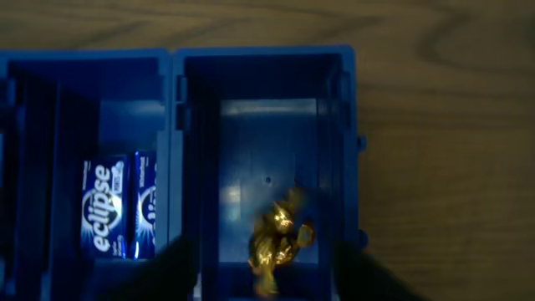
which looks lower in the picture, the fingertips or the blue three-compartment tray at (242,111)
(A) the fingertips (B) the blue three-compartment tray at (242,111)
(A)
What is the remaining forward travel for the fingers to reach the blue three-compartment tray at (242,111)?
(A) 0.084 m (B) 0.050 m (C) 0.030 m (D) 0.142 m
(D)
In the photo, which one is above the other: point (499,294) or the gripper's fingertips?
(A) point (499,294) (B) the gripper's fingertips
(B)
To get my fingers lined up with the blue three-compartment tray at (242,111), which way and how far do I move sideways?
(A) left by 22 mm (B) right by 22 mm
(A)
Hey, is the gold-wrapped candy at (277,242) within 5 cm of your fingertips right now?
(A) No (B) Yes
(A)
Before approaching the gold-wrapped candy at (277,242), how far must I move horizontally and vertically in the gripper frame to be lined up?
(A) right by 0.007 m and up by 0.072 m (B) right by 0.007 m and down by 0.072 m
(B)
